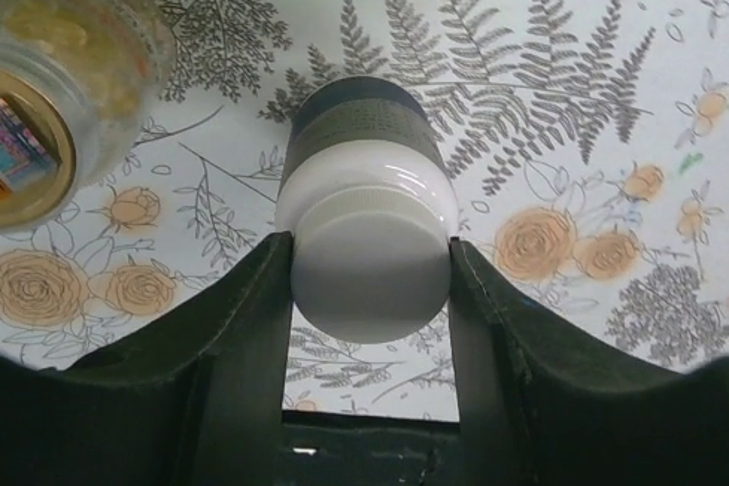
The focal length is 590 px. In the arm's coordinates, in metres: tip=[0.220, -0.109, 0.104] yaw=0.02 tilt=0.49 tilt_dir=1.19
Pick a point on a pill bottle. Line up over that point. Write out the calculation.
Pill bottle: at (367, 206)
Where the gripper would land: (372, 253)
Offset right in the image ≈ -0.004 m
Offset up in the image ≈ 0.019 m
Image right, in the arm's axes = (cos(yaw), sin(yaw)) = (cos(0.02), sin(0.02)) = (1.000, 0.020)
Image up, in the arm's axes = (-sin(yaw), cos(yaw)) = (-0.020, 1.000)
Move = offset right · image right + offset up · image up = -0.004 · (1.000, 0.020) + 0.019 · (-0.020, 1.000) = (-0.004, 0.019) m
Target = tip + move = (0.220, -0.109) + (-0.004, 0.019) = (0.216, -0.090) m
Length of the move = √((-0.004)² + 0.019²) = 0.019 m
Lined up to begin with (within 0.02 m)? 0.019 < 0.02, so yes
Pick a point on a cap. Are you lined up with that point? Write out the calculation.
Cap: at (370, 275)
Where the gripper would land: (372, 253)
Offset right in the image ≈ -0.003 m
Offset up in the image ≈ 0.002 m
Image right, in the arm's axes = (cos(yaw), sin(yaw)) = (cos(0.02), sin(0.02)) = (1.000, 0.020)
Image up, in the arm's axes = (-sin(yaw), cos(yaw)) = (-0.020, 1.000)
Move = offset right · image right + offset up · image up = -0.003 · (1.000, 0.020) + 0.002 · (-0.020, 1.000) = (-0.003, 0.002) m
Target = tip + move = (0.220, -0.109) + (-0.003, 0.002) = (0.217, -0.107) m
Length of the move = √((-0.003)² + 0.002²) = 0.004 m
Lined up (within 0.02 m)? 0.004 < 0.02, so yes
